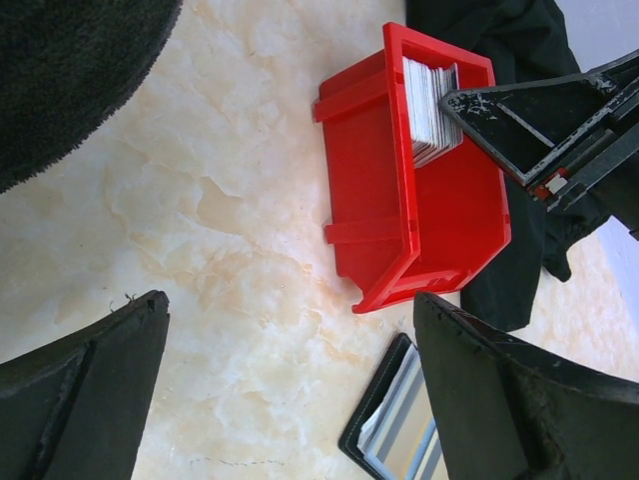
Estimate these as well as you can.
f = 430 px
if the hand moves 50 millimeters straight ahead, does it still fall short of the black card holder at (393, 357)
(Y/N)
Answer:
Y
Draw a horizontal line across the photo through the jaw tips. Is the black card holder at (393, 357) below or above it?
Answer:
In the photo, the black card holder at (393, 357) is below the jaw tips.
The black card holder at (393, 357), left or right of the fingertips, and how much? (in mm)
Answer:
Centering the tool tip on the black card holder at (393, 357) calls for a sideways translation of 84 millimeters to the right.
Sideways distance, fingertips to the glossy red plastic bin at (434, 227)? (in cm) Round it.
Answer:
The left/right gap between the gripper fingers and the glossy red plastic bin at (434, 227) measures 12 centimeters to the right.
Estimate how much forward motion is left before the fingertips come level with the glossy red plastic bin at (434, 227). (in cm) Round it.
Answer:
The fingertips would draw even with the glossy red plastic bin at (434, 227) after a forward move of 16 centimeters.
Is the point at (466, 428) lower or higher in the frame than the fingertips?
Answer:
In the frame, the point at (466, 428) appears lower than the fingertips.
